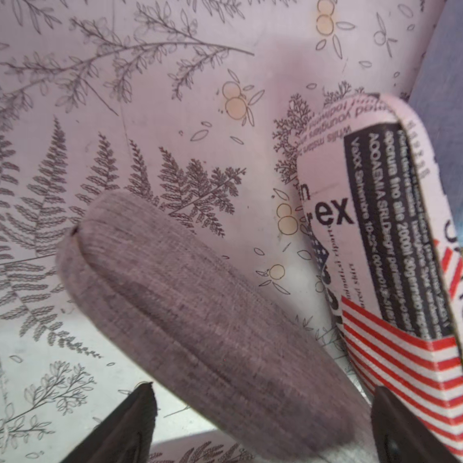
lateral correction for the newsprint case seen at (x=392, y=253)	right
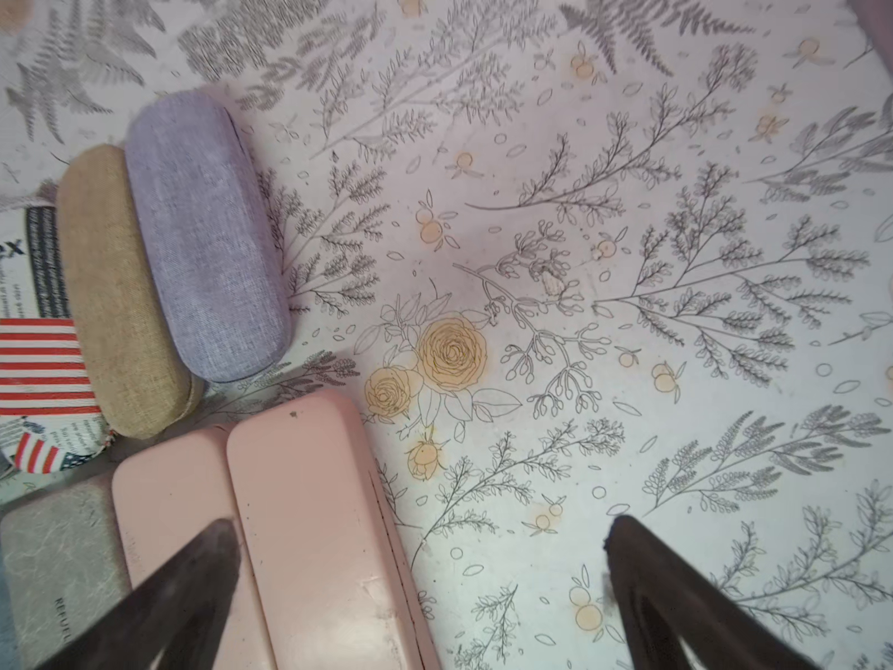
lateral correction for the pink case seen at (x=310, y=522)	left
